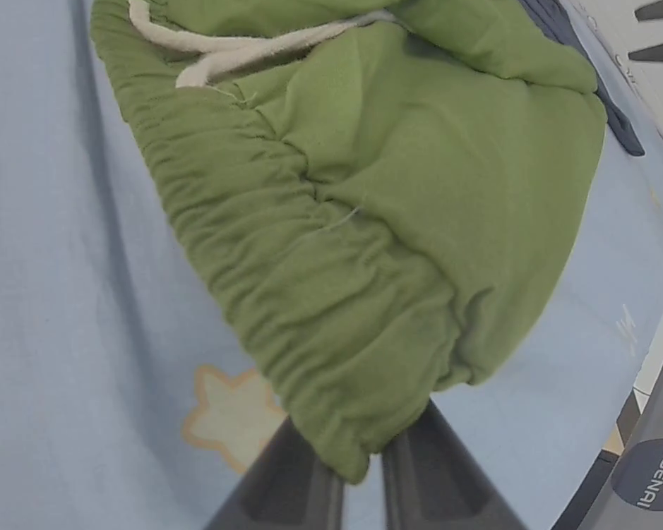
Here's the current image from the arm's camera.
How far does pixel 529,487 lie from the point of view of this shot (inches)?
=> Roughly 6.5 in
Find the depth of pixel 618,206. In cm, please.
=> Roughly 32.9 cm
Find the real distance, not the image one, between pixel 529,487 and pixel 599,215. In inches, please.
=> Roughly 10.2 in
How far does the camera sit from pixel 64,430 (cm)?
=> Roughly 9.6 cm
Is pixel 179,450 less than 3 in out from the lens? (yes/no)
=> No
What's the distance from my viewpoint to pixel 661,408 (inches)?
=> Roughly 9.6 in
